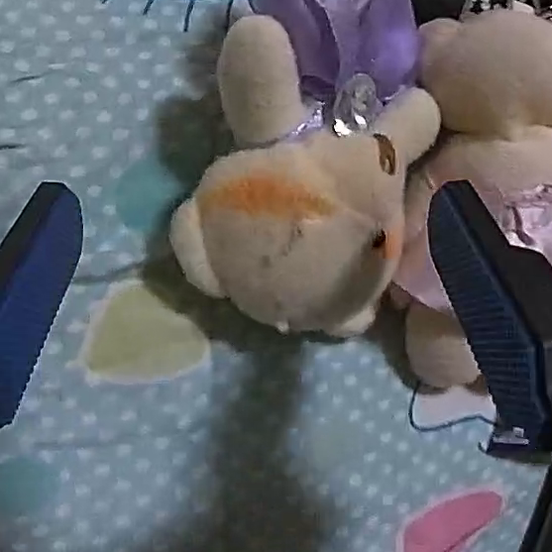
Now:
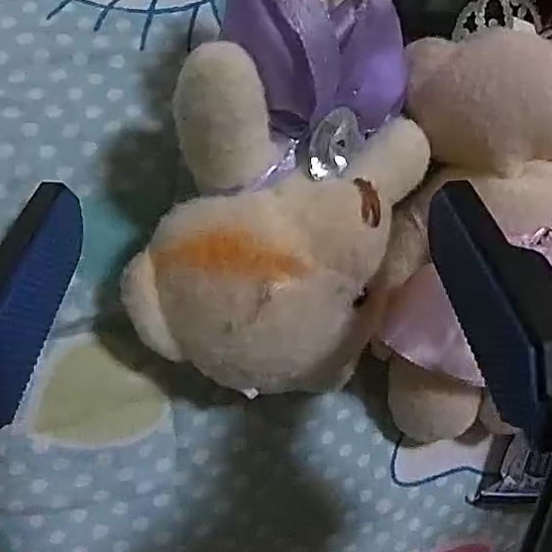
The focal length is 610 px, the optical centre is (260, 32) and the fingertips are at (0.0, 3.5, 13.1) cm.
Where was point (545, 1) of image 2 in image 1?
out of view
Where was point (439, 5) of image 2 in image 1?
out of view
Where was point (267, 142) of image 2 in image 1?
[298, 102]
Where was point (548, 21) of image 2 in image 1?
[547, 4]
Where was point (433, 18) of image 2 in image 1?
[443, 4]
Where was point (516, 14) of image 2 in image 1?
out of view
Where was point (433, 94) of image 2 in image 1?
[443, 68]
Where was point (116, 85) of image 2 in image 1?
[163, 61]
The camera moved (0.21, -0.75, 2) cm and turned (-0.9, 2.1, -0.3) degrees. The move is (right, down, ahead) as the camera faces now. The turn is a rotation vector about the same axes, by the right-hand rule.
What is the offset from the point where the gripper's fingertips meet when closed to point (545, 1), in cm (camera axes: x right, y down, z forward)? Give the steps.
Same point in image 1: out of view, so can't triangulate
Depth: about 17.0 cm
Right of the camera: about 8.6 cm
Down from the camera: about -0.9 cm
Offset = (right, down, depth) - fingertips = (8.6, -0.9, 17.0) - (0.0, 3.5, 13.1) = (8.6, -4.4, 3.9) cm
Would closing now pinch that exact spot? no
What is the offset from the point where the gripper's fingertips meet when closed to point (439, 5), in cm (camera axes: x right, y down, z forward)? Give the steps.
Same point in image 1: out of view, so can't triangulate
Depth: about 16.7 cm
Right of the camera: about 5.1 cm
Down from the camera: about -0.8 cm
Offset = (right, down, depth) - fingertips = (5.1, -0.8, 16.7) - (0.0, 3.5, 13.1) = (5.1, -4.3, 3.6) cm
Would closing now pinch that exact spot? no
